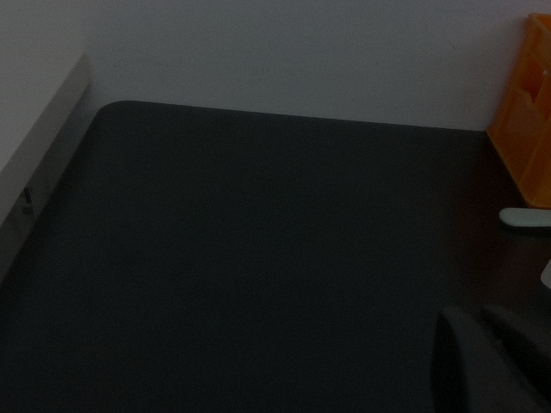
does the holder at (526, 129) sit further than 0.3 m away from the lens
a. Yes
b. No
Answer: a
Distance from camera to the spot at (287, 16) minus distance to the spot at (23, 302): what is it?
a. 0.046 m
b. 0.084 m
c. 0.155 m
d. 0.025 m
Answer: c
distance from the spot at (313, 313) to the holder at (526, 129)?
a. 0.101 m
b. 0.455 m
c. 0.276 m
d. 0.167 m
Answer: c
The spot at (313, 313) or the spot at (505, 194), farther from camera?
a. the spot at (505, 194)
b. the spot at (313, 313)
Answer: a
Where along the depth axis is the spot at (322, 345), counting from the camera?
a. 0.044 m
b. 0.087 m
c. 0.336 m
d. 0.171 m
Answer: c
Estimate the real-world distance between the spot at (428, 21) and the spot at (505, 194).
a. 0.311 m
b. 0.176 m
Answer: b
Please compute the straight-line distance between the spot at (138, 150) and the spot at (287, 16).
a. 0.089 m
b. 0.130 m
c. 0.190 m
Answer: c
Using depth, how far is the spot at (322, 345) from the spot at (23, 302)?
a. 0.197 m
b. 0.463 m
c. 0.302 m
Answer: a
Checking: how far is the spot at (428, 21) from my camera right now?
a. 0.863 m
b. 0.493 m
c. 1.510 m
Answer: b
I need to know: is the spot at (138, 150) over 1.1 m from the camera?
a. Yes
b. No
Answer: b
